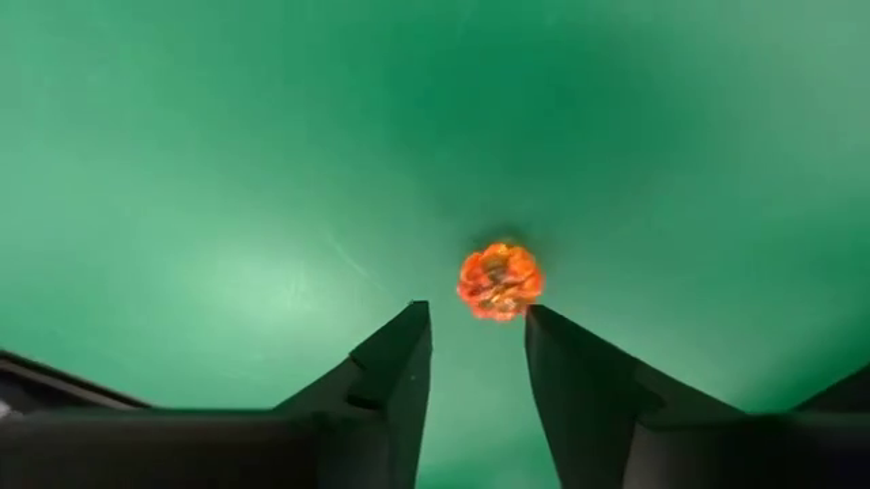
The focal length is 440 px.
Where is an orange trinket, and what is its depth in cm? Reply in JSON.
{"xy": [499, 280], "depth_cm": 10.7}
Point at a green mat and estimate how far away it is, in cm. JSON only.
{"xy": [204, 162], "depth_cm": 11.2}
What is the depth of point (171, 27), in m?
0.095
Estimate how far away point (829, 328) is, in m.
0.113
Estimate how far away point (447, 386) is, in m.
0.139
